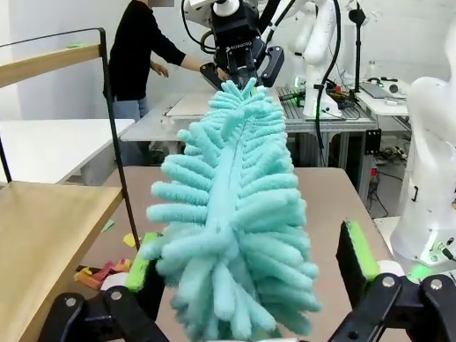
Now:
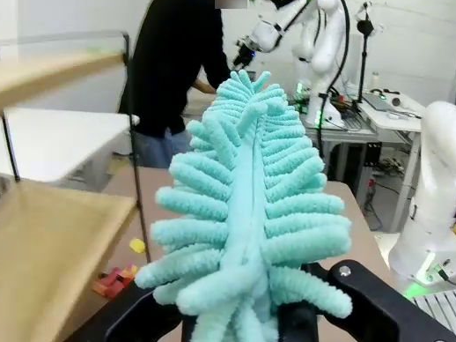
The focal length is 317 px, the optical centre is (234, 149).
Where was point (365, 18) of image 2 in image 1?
[356, 8]
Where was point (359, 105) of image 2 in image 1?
[357, 94]
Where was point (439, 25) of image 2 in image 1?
[432, 9]
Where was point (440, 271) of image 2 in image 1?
[444, 250]
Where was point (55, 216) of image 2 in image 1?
[43, 208]
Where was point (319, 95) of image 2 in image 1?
[315, 87]
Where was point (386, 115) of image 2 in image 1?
[384, 101]
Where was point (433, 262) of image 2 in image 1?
[436, 241]
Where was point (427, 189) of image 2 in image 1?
[425, 168]
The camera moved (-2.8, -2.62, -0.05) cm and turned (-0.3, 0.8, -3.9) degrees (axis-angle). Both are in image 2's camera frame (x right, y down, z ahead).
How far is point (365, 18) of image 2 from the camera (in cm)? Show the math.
In image 1: (356, 8)
Lens distortion: too large to triangulate
Depth by eye ~ 175.8 cm
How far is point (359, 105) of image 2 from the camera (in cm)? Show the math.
In image 1: (357, 94)
Lens distortion: too large to triangulate
Depth by eye ~ 196.0 cm
